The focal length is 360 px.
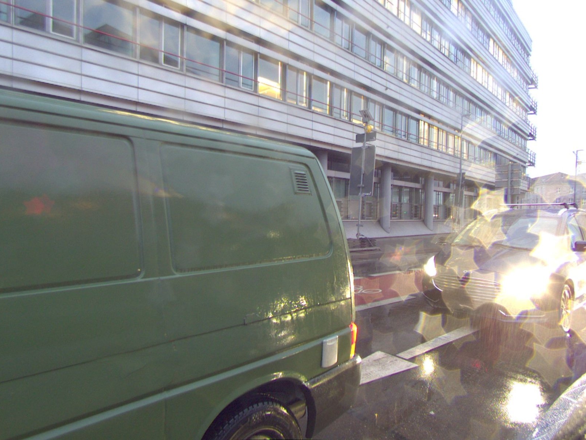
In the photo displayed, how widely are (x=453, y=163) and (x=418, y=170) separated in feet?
10.2

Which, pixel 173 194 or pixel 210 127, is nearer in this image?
pixel 173 194

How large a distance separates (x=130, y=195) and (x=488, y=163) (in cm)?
3699

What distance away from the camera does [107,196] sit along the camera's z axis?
1175mm

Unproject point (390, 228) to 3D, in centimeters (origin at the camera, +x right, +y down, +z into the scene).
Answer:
(570, 48, 2153)

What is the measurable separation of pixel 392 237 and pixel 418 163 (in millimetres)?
4947

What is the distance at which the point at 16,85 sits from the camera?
3.81 ft

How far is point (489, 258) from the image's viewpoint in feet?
16.9

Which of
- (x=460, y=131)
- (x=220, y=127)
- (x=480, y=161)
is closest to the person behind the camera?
(x=220, y=127)

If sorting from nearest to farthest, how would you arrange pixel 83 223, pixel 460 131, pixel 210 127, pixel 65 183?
pixel 65 183, pixel 83 223, pixel 210 127, pixel 460 131

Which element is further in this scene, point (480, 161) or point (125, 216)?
point (480, 161)

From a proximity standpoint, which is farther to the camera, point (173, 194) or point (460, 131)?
point (460, 131)

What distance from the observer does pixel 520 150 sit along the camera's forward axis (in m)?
40.7

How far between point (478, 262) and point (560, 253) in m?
1.05

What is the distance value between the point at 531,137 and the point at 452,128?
29352 mm

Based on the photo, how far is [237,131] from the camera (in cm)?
176

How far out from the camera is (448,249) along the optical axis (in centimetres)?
582

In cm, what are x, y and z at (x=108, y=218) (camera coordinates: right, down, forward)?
(-60, -1, 117)

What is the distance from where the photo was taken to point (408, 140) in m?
21.7

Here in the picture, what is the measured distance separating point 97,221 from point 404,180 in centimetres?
2409

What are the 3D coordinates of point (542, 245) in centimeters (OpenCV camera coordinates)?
(374, 37, 560)

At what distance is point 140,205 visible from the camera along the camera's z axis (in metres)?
1.23

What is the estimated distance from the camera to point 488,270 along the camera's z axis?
4.94 meters
